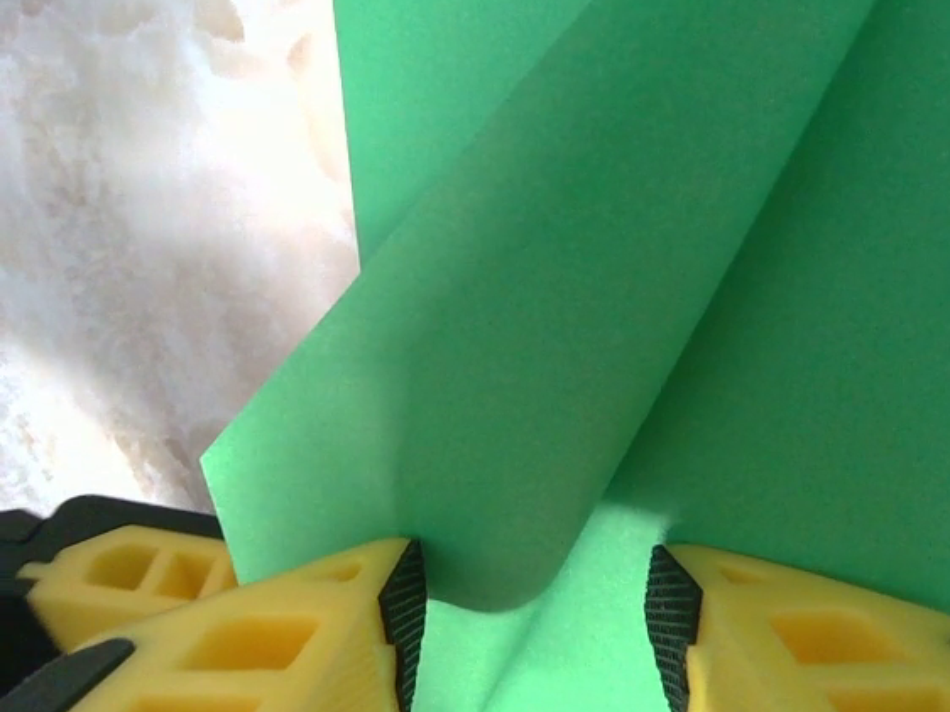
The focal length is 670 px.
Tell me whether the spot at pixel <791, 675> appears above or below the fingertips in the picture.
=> below
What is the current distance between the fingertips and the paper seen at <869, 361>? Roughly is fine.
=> around 2 in
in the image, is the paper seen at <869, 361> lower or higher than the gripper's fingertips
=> higher
